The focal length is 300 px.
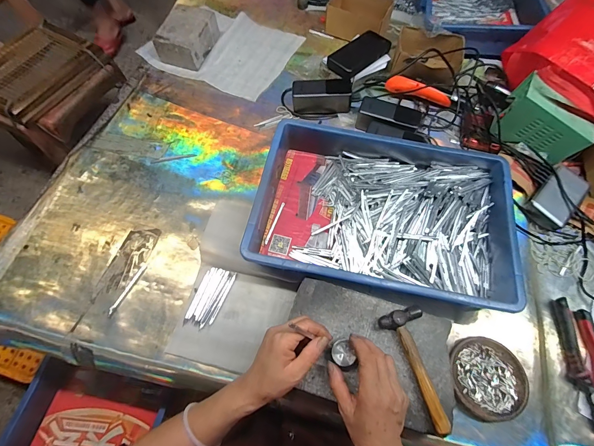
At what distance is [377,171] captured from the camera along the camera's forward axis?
0.581 metres

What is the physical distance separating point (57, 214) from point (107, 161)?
13.3cm

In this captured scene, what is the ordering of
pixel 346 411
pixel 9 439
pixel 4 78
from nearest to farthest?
pixel 346 411, pixel 9 439, pixel 4 78

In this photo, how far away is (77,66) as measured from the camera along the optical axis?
0.919 meters

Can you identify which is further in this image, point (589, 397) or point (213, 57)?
point (213, 57)

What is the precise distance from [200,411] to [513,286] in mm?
484

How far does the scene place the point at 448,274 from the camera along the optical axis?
19.65 inches

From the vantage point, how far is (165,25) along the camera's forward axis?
71.4cm

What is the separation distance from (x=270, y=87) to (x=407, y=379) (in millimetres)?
661

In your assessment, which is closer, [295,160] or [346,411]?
[346,411]

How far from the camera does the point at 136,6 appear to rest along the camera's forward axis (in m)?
1.625

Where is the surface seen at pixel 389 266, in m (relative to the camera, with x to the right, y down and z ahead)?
(0.158, 0.074, 0.501)

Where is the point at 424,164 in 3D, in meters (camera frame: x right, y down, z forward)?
(0.256, -0.116, 0.589)

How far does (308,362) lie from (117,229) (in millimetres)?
423

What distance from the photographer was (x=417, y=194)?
0.546 metres

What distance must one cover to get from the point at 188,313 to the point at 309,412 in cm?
24.2

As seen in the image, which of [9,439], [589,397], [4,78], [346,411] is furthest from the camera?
[4,78]

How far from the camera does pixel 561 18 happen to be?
0.584 m

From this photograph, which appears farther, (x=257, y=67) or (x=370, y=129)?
(x=257, y=67)

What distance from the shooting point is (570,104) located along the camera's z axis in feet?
1.808

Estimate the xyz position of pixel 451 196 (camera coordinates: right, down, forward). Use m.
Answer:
(0.284, -0.049, 0.539)

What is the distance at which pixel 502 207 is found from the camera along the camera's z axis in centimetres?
51.3

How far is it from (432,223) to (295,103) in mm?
392
